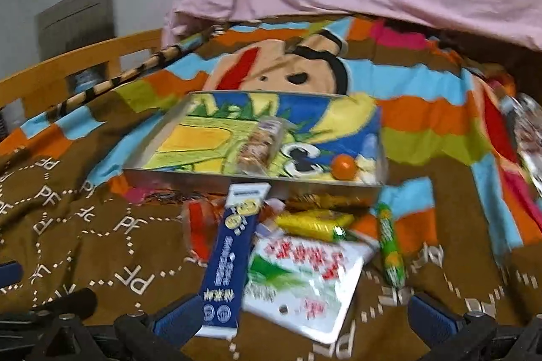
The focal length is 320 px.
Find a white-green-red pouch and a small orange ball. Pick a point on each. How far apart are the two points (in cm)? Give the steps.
White-green-red pouch: at (306, 283), depth: about 25.4 cm
Small orange ball: at (342, 168), depth: about 39.4 cm
Gap in the image plane: about 12.5 cm
Depth gap = 39.4 - 25.4 = 14.0 cm
Total distance = sqrt(gap in the image plane^2 + depth gap^2) = sqrt(12.5^2 + 14.0^2) = 18.8 cm
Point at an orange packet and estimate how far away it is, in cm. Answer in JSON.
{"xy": [199, 228], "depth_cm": 29.9}
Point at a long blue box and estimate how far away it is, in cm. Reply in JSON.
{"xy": [230, 258], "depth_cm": 27.5}
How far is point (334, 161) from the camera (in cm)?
40.1
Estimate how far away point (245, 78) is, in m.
0.577
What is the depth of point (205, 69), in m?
0.601
